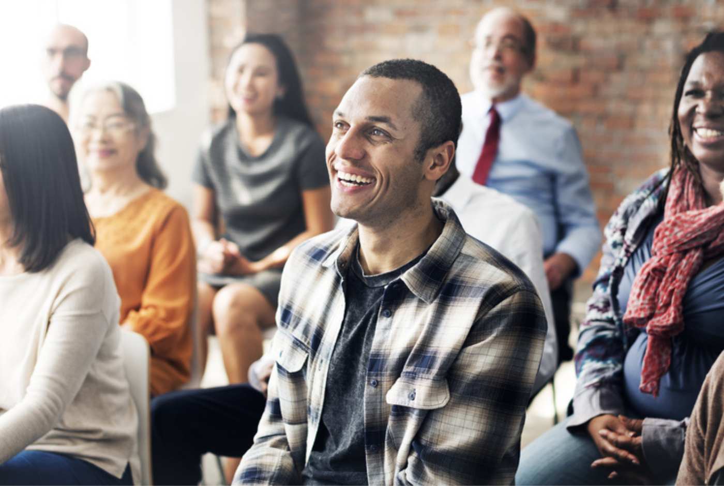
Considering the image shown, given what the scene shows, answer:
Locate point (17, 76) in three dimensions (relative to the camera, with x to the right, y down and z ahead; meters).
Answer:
(-1.06, -0.51, 2.62)

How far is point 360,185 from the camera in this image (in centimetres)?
146

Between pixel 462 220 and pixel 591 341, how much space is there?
42cm

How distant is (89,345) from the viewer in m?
1.67

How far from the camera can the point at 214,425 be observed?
80.8 inches

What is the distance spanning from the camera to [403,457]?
54.8 inches

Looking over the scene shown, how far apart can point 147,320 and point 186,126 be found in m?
2.47

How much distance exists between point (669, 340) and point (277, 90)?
1828 mm

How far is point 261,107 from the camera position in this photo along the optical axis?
3086 mm

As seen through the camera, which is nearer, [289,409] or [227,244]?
[289,409]

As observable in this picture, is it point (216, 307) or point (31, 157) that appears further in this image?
point (216, 307)

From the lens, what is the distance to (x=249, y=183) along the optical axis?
121 inches

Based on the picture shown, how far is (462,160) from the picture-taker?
9.81 ft

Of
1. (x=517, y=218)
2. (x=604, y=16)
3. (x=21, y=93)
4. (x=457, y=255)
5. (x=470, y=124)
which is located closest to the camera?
(x=457, y=255)

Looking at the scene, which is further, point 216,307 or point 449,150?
point 216,307

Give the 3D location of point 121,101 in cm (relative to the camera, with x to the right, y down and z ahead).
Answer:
(-68, -40, 242)

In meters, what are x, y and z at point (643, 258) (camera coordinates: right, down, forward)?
(0.61, 0.03, 1.84)

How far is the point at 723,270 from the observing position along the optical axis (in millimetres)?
1662

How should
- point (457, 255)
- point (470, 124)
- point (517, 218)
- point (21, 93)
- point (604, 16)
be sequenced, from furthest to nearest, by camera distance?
point (604, 16)
point (470, 124)
point (21, 93)
point (517, 218)
point (457, 255)

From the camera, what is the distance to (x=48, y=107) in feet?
5.76

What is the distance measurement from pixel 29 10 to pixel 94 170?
2.61 feet

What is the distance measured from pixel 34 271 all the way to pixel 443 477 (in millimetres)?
934

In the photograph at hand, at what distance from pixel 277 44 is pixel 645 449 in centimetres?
202
